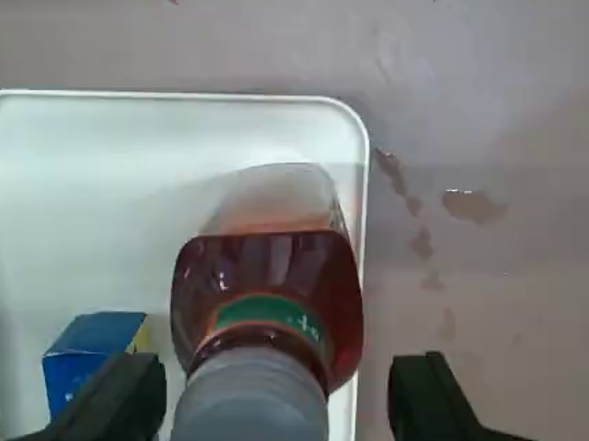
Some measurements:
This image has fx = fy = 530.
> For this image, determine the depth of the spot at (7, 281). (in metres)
0.380 metres
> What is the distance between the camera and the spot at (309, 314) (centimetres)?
16.9 centimetres
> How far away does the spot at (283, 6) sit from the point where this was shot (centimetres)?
33.3 centimetres
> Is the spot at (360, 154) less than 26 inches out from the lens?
yes
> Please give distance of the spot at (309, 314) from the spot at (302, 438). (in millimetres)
47 millimetres
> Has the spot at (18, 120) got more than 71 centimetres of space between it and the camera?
no
